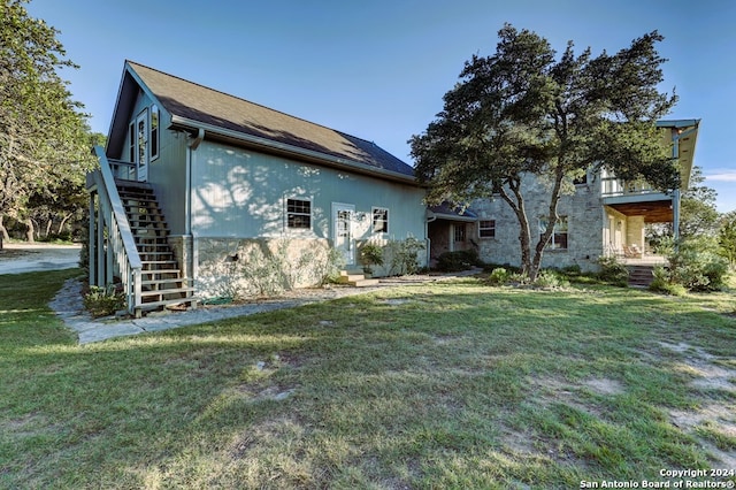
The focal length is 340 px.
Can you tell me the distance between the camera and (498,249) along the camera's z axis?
52.7ft

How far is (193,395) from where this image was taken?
10.3 ft

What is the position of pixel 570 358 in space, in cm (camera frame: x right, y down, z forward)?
(249, 139, 411)

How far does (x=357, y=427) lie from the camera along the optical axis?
8.44ft

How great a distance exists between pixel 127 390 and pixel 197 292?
481 cm

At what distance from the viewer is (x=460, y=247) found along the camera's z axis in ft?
54.7

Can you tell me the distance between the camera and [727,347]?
4562mm

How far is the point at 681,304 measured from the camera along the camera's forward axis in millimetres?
7629

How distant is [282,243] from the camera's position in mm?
9320

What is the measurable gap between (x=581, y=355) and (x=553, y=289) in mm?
6142

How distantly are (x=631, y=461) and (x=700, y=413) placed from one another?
1.25 metres

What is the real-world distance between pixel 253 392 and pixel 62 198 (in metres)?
32.1

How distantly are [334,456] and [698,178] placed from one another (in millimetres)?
36214

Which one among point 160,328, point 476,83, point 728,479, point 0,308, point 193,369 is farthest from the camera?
point 476,83

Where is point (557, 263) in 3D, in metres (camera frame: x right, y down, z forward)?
(8.21, 0.82, 14.54)

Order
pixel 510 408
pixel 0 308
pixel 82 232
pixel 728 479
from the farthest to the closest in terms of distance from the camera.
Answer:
1. pixel 82 232
2. pixel 0 308
3. pixel 510 408
4. pixel 728 479

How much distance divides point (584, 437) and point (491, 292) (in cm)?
648

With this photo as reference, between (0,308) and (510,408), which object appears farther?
(0,308)

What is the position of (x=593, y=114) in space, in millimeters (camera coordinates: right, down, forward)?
(6063, -3502, 8992)

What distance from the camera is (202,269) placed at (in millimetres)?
7859

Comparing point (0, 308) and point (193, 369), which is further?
point (0, 308)

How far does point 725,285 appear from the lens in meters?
9.84

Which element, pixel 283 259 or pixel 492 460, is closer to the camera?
pixel 492 460
